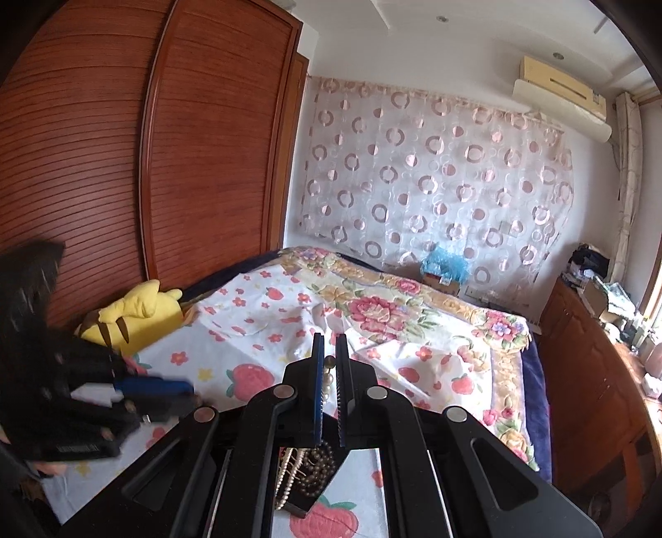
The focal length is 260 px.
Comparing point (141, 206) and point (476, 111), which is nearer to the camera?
point (141, 206)

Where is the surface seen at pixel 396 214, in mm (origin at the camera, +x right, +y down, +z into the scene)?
(534, -513, 1949)

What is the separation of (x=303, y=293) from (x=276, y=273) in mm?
162

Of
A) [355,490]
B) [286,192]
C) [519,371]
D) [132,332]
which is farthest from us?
[286,192]

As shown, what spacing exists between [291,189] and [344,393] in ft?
7.845

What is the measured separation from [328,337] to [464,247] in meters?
1.482

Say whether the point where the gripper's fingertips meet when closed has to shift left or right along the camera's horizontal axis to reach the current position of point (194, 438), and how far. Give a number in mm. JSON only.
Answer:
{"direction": "left", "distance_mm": 40}

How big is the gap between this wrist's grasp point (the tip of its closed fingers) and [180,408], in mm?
117

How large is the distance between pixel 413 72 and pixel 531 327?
2.254 m

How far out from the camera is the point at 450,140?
1.545 metres

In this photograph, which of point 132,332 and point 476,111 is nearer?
point 132,332

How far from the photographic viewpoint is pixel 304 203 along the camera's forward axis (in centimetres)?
227.5

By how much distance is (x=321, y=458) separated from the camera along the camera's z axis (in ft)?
0.856

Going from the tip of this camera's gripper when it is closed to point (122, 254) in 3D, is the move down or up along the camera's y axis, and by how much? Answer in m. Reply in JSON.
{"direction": "up", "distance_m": 0.124}

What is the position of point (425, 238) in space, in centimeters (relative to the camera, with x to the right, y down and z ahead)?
(75.9, -31.8, 192.7)

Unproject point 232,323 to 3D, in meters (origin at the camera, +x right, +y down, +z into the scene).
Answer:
(-0.314, 0.144, 0.771)

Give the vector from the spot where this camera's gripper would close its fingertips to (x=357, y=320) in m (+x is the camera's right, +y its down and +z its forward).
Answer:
(0.113, 0.136, 0.915)

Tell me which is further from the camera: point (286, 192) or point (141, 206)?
point (286, 192)

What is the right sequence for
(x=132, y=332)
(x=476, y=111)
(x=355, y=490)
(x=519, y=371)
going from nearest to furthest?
1. (x=355, y=490)
2. (x=132, y=332)
3. (x=519, y=371)
4. (x=476, y=111)

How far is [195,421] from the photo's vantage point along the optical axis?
0.202 feet

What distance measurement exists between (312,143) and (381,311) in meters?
1.658

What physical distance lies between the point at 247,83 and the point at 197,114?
30.0 centimetres

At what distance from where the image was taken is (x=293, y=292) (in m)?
1.123

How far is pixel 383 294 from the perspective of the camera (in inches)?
49.91

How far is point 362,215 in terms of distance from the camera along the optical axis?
6.827ft

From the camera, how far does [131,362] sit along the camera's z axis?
0.338 meters

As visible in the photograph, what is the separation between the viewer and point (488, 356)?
0.907 meters
